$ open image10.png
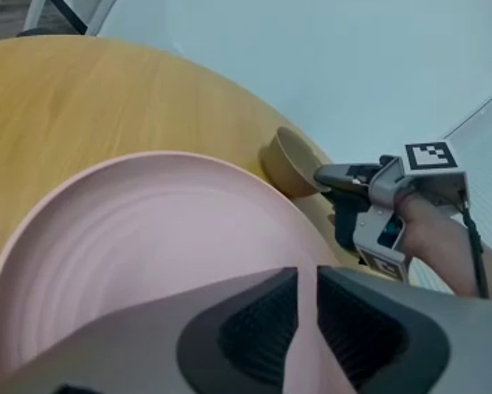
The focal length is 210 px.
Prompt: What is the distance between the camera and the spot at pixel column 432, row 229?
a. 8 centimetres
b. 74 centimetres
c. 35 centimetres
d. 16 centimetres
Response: d

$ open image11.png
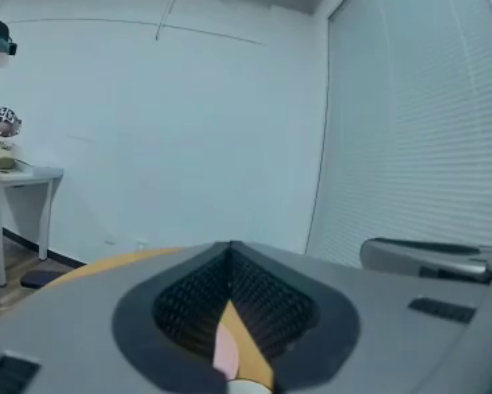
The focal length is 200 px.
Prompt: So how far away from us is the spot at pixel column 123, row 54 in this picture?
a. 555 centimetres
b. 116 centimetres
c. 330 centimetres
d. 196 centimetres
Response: b

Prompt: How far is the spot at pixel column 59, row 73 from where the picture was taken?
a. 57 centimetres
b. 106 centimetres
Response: b

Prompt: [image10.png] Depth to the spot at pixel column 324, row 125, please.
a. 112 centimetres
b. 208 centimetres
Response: a

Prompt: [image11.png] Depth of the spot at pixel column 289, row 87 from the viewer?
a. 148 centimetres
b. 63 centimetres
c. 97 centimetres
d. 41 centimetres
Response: a

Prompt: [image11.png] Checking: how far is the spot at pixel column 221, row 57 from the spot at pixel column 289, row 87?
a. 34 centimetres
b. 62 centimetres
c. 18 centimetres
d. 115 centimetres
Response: b

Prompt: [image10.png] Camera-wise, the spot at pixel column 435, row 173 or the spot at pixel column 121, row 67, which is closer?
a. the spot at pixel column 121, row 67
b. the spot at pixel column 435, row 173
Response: b

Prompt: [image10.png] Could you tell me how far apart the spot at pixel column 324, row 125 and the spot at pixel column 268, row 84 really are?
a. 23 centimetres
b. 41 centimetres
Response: b

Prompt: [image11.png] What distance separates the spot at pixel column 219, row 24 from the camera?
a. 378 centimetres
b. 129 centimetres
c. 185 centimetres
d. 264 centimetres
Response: b

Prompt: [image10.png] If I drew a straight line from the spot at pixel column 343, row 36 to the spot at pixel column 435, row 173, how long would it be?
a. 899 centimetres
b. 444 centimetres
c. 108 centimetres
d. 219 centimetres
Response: c

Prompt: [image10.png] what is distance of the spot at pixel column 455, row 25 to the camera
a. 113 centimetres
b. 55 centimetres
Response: b

